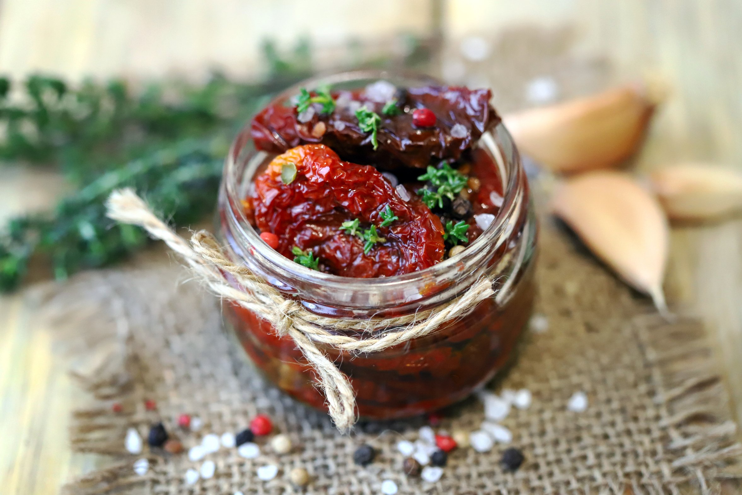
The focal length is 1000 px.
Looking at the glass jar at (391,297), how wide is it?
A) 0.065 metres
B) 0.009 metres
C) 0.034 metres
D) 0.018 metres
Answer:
A
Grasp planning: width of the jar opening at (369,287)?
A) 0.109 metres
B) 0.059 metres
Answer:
B
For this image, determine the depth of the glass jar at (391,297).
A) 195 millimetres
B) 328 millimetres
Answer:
A
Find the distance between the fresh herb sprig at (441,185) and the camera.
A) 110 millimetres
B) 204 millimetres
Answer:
B
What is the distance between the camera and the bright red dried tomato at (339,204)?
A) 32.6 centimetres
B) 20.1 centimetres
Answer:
B
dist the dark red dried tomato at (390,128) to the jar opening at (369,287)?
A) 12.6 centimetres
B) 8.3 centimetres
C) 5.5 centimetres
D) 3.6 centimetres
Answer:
D
